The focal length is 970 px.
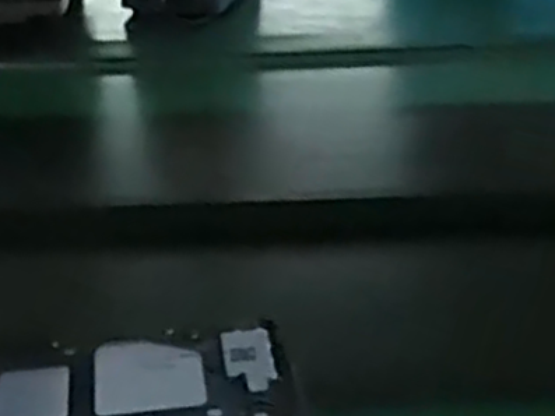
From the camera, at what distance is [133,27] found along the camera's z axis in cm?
105.6

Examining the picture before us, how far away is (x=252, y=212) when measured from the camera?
0.92 meters

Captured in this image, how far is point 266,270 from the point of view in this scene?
3.076 ft

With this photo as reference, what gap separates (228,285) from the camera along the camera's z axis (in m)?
0.93

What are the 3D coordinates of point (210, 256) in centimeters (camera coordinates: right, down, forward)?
(-6.4, 4.6, 92.0)

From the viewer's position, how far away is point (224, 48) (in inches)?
41.51

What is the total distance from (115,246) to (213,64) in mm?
264

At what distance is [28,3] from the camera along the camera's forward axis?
3.296 ft

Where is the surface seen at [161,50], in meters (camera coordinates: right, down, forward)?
(-0.124, -0.166, 1.042)

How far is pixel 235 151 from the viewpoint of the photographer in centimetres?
113.4

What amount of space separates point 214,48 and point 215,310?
29.4 cm

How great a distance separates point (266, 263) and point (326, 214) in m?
0.07

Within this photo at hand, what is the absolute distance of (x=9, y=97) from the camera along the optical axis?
103.9 centimetres

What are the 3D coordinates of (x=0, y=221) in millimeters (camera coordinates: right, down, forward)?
(-243, 12, 849)

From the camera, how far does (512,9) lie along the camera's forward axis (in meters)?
1.41
